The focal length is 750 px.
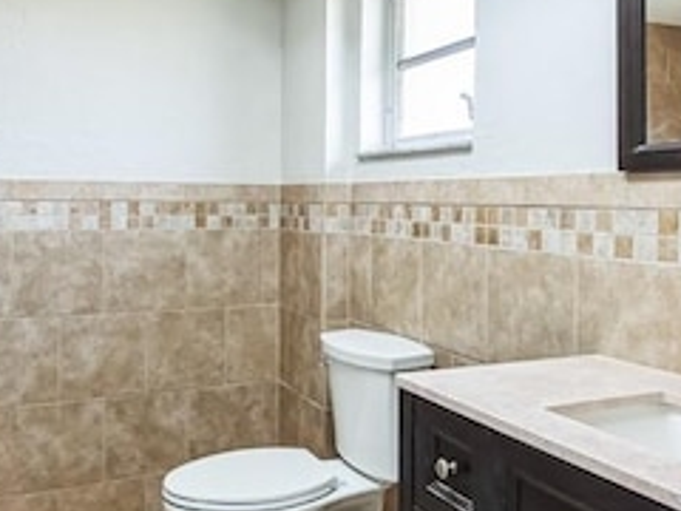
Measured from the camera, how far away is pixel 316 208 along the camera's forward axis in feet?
9.12

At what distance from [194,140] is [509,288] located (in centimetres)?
150

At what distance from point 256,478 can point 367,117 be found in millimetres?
1238

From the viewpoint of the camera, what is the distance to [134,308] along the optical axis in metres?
2.79

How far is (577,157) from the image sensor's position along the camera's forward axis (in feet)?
5.49

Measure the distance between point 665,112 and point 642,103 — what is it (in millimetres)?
49

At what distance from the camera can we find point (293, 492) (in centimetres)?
199

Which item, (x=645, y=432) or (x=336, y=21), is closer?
(x=645, y=432)

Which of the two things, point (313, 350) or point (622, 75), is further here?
point (313, 350)

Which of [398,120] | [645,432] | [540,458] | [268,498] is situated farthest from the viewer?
[398,120]

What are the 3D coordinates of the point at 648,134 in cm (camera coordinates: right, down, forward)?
(61, -24, 149)

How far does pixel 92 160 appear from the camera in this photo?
2704 millimetres

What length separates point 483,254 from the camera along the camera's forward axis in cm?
197

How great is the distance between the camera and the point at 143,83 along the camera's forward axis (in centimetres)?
276

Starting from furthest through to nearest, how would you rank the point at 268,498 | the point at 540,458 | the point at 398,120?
the point at 398,120, the point at 268,498, the point at 540,458

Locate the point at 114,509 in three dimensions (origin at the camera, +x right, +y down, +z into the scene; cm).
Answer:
(-83, 92, 279)

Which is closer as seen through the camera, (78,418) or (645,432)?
(645,432)

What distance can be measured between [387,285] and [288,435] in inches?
36.2

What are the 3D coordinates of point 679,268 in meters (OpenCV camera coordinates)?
(0.65, 0.02, 1.46)

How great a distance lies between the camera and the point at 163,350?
9.32 ft

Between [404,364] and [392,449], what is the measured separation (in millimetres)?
248

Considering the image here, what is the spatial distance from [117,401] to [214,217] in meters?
0.77

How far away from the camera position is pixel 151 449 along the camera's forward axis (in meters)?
2.83
